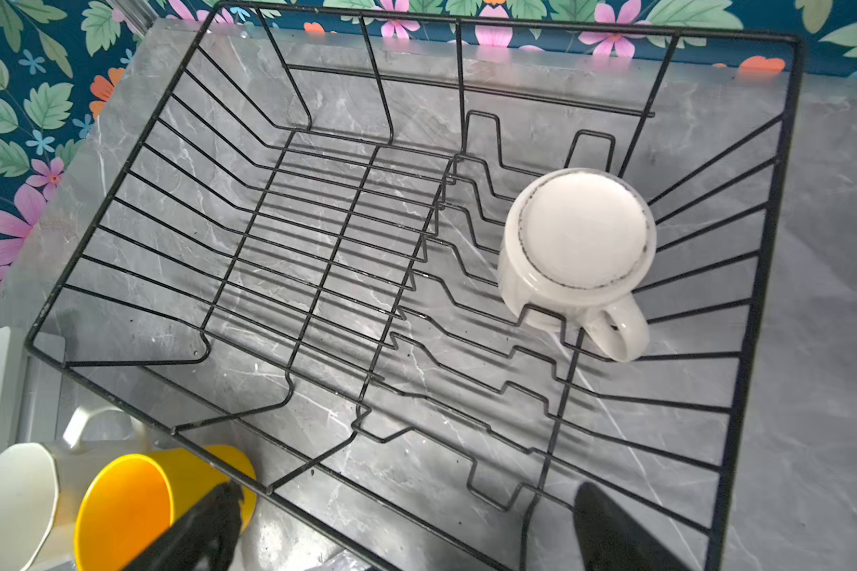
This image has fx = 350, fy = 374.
<question>If a robot mixed up left and right and fetched what it thought was the right one of the yellow mug seen at <145, 490> and the glossy ceramic white mug seen at <578, 248> in this image, which would it bring, the glossy ceramic white mug seen at <578, 248> or the yellow mug seen at <145, 490>?</question>
<answer>The yellow mug.</answer>
<question>From the wrist camera's view, if the gripper slides left, is it moving away from or toward the yellow mug seen at <145, 490>?</question>
<answer>Toward.</answer>
